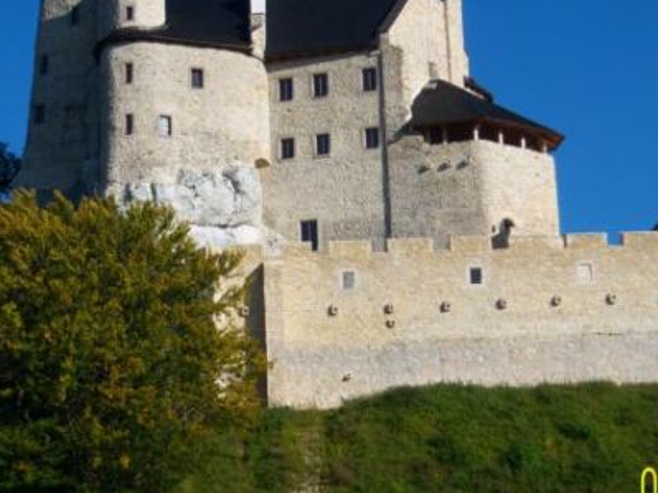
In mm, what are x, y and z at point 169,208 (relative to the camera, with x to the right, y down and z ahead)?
(-4643, -1105, 42471)

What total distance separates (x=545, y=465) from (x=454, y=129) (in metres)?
18.2

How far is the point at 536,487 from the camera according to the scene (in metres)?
40.2

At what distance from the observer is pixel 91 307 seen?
37.9m

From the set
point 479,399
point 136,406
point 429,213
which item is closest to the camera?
point 136,406

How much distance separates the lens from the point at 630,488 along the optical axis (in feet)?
131

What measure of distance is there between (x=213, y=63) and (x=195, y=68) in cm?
77

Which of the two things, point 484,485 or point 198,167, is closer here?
point 484,485

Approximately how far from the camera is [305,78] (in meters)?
58.1

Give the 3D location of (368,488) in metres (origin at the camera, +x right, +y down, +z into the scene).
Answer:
(1.10, 6.69, 40.30)

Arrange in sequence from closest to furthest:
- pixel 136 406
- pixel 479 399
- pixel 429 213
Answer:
pixel 136 406
pixel 479 399
pixel 429 213

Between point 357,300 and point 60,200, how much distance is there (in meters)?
10.1

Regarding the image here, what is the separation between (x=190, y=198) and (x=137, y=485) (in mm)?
18574

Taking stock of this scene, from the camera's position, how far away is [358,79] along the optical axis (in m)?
57.4

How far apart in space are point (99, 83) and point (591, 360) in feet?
76.0

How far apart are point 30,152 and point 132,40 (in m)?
6.64

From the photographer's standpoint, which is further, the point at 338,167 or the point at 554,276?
the point at 338,167

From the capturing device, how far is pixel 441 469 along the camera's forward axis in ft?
134

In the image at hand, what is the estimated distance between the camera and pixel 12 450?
120 ft

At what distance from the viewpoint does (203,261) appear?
4036 cm

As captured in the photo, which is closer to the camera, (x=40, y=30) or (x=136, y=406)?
(x=136, y=406)

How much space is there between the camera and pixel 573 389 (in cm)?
4525

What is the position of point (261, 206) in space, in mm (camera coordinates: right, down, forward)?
(-2604, -1528, 56203)
